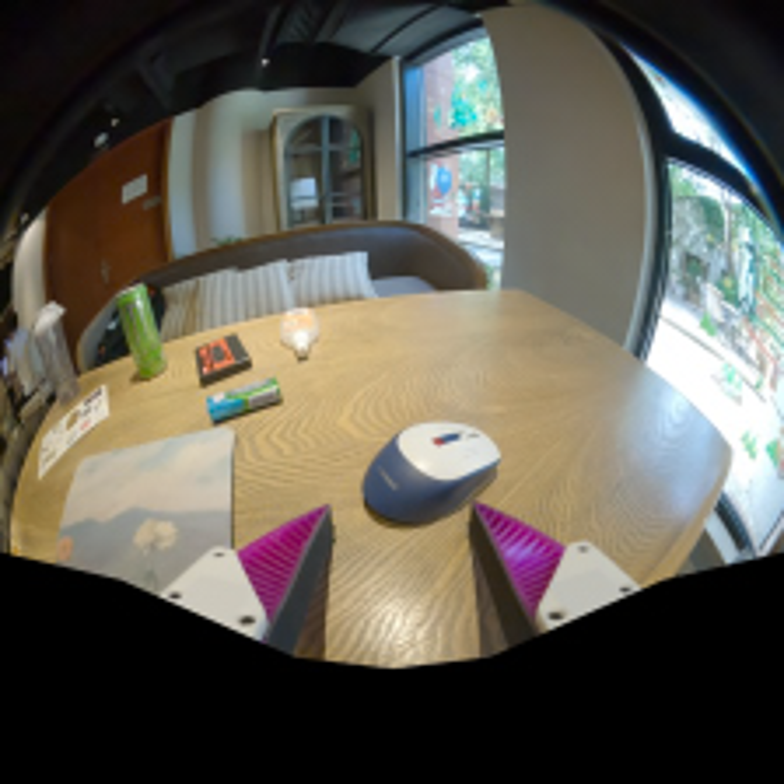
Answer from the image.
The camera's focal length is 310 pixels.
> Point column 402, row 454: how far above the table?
0.038 meters
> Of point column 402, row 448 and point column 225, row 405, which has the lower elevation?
point column 225, row 405
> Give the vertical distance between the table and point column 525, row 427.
0.000 meters
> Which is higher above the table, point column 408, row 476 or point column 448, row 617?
point column 408, row 476
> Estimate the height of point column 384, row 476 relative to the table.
0.029 meters
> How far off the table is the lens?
0.190 meters
